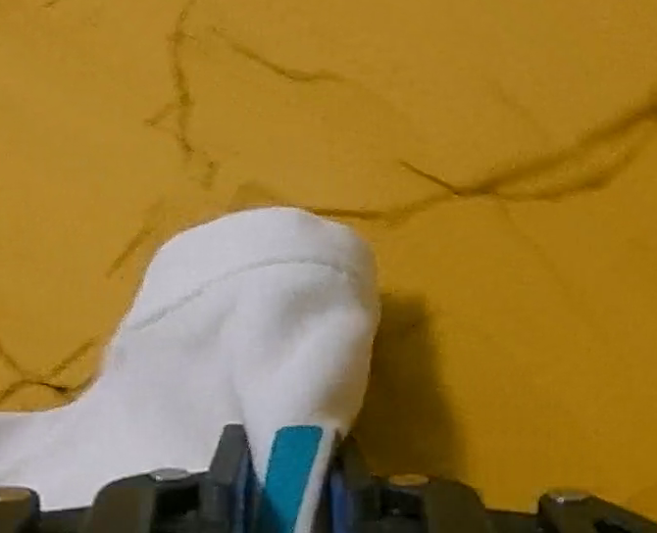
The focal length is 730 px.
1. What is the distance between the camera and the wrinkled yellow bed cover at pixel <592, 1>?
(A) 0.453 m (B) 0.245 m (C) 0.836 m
B
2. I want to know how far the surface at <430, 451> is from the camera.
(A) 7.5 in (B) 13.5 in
A
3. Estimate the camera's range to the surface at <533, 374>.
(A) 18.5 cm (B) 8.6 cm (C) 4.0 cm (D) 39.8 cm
A
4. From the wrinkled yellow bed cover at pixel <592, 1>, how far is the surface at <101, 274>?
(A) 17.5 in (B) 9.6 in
B
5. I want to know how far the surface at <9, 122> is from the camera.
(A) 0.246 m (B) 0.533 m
B
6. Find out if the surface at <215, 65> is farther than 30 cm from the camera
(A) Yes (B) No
A
